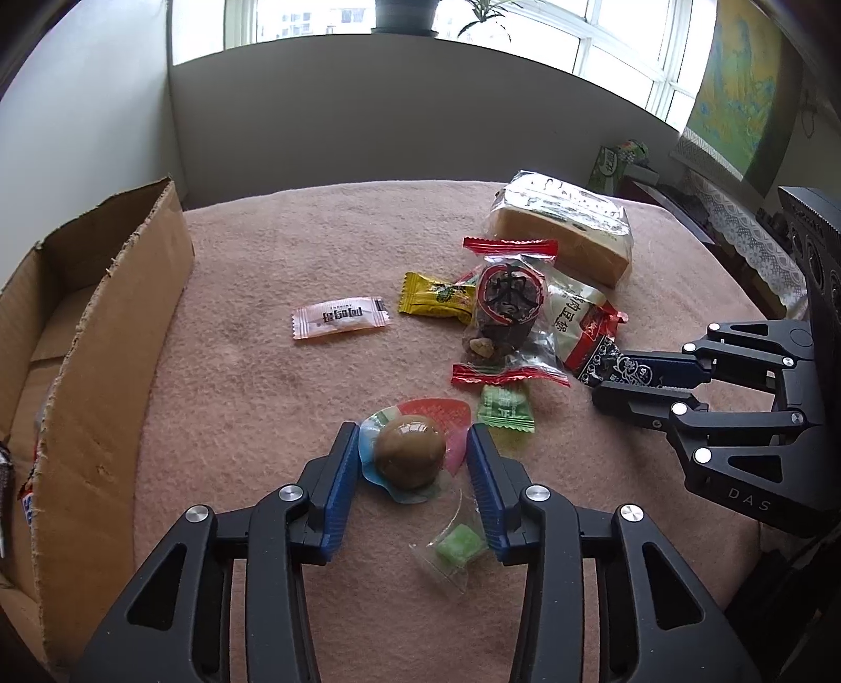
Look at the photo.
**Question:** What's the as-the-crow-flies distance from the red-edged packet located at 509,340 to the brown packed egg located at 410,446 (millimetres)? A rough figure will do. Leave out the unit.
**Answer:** 73

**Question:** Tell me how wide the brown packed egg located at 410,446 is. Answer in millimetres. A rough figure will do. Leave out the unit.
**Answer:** 25

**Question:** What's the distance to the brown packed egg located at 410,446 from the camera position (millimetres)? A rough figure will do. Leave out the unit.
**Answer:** 105

